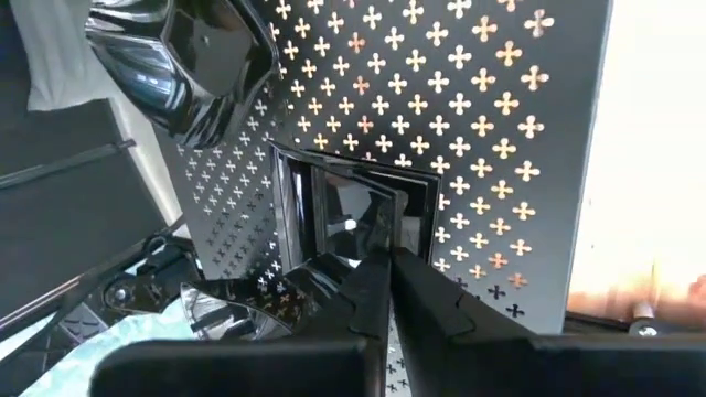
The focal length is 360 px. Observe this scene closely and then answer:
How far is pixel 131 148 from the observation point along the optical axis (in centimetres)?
215.8

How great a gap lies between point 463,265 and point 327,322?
0.345 feet

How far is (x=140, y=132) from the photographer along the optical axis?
7.005 ft

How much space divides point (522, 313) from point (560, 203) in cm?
5.3

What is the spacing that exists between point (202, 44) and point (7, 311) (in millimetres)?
2077

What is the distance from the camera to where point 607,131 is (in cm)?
24.1

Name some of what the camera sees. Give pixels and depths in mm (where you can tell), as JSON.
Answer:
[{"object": "square plate", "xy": [353, 210]}, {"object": "wavy plate", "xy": [199, 66], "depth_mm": 137}]

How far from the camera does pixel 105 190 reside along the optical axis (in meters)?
2.00

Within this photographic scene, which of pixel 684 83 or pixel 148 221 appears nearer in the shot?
pixel 684 83

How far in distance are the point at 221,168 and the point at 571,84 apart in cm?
17.6

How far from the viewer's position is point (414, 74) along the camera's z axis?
0.434 feet

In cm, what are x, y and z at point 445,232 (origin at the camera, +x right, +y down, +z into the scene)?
(3.6, 1.4, 15.1)

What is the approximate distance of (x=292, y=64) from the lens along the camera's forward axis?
15.5cm

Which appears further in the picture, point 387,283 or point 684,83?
point 684,83

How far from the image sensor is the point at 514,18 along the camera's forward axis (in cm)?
11.0

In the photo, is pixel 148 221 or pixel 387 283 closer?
pixel 387 283

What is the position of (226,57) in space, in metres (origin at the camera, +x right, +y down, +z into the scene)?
(-0.053, -0.056, 0.141)

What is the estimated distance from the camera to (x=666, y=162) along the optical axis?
0.762ft
